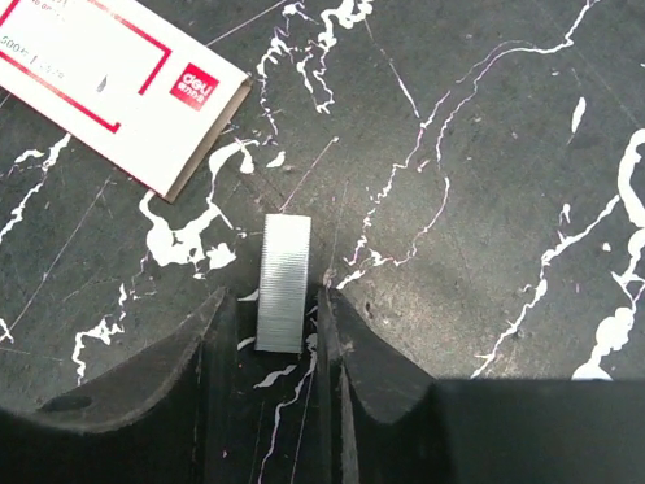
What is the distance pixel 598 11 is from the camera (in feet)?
0.529

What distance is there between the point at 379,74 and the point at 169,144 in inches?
2.42

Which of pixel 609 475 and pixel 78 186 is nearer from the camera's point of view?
pixel 609 475

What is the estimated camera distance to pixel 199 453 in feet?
0.307

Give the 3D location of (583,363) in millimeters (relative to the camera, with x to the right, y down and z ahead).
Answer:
(71, 33, 156)

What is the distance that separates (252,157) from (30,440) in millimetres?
119

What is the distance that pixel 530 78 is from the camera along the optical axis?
0.159 meters

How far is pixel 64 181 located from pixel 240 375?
0.238ft

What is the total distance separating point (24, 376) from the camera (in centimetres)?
15.0

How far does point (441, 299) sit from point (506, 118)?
0.176 feet

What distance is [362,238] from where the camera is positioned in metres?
0.155

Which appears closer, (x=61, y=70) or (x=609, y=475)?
(x=609, y=475)

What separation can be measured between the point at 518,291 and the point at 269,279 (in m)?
0.068

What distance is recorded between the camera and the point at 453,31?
159 mm

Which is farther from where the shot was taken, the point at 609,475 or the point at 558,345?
the point at 558,345

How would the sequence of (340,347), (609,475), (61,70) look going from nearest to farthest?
1. (609,475)
2. (340,347)
3. (61,70)

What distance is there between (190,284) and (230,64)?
0.060 m

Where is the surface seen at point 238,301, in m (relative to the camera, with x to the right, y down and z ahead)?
(-0.023, 0.016, 0.153)

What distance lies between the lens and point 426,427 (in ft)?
0.131

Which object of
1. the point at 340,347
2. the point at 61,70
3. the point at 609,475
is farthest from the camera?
the point at 61,70

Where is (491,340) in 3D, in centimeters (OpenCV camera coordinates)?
(4.6, 2.7, 15.5)

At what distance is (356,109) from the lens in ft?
0.515

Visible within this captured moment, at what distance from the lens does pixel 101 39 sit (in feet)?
0.473
